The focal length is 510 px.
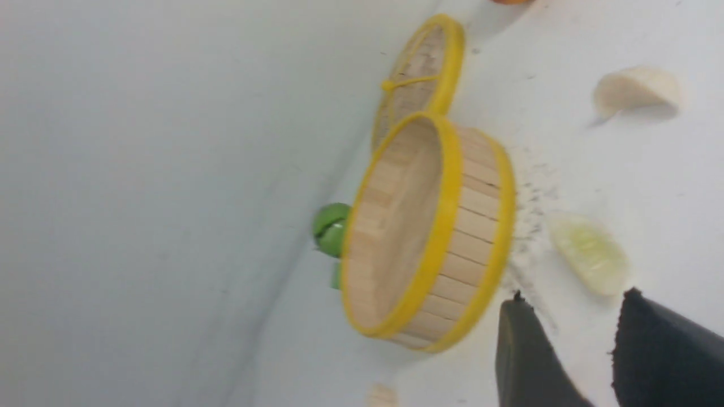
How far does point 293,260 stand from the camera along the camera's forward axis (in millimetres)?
1061

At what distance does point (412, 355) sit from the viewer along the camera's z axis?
50.7cm

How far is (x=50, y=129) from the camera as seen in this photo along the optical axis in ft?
2.639

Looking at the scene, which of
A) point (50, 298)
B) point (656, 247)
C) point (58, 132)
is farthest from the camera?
point (50, 298)

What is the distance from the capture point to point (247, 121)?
0.836 m

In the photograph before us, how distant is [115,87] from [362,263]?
1.606 feet

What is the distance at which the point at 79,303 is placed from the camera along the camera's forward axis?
1055 mm

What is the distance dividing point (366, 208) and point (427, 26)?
10.13 inches

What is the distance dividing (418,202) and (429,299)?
0.468ft

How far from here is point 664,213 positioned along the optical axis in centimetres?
28.6

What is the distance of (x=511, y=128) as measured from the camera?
0.454 metres

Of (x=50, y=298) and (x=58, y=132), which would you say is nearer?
(x=58, y=132)

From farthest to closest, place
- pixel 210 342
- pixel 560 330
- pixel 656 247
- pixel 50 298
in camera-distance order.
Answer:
pixel 210 342 → pixel 50 298 → pixel 560 330 → pixel 656 247

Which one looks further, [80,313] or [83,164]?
[80,313]

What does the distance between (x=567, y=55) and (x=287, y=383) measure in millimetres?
698

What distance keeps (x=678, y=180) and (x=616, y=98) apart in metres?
0.071

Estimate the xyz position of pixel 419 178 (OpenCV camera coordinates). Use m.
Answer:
(0.049, -0.036, 0.536)

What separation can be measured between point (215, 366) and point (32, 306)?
1.360ft

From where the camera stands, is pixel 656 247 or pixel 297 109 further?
pixel 297 109

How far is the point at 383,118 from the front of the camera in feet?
2.271

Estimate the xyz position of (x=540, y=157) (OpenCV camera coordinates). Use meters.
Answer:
(0.132, -0.044, 0.405)

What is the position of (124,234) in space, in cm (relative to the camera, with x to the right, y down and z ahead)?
(-46.1, 3.9, 95.8)

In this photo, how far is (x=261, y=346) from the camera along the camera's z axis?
1.148 meters
